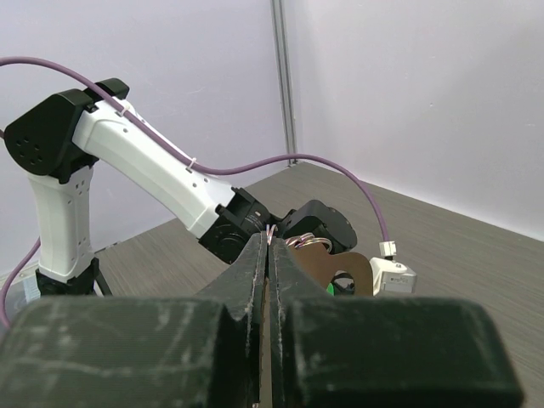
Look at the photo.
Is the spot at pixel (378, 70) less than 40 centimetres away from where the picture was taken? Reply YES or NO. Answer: NO.
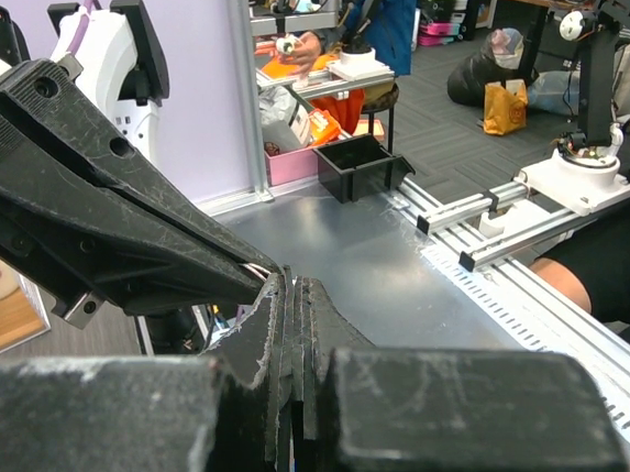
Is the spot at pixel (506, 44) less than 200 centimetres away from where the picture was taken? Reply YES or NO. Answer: NO.
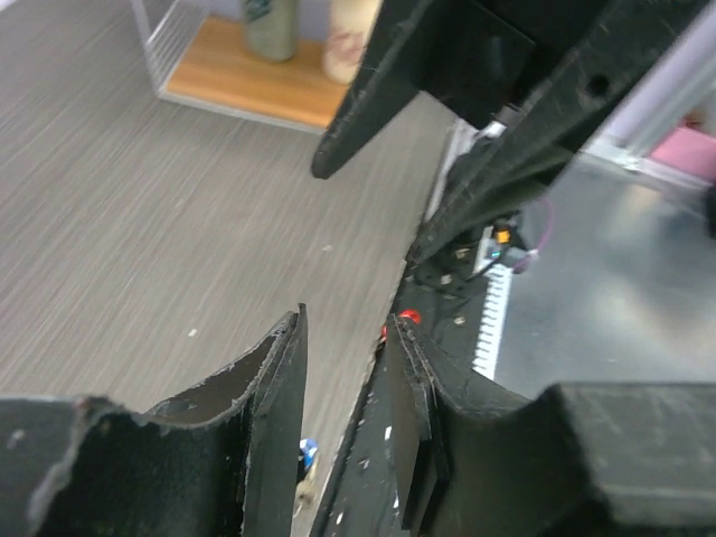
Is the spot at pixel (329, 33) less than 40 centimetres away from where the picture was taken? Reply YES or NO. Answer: NO.
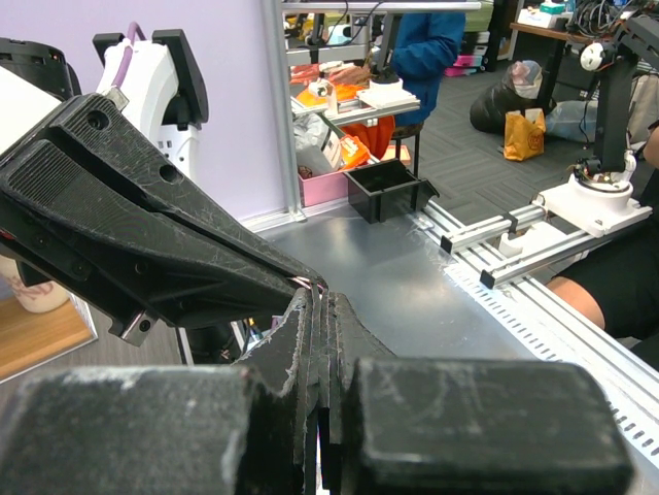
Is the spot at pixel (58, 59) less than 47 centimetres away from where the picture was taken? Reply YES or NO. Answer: YES.
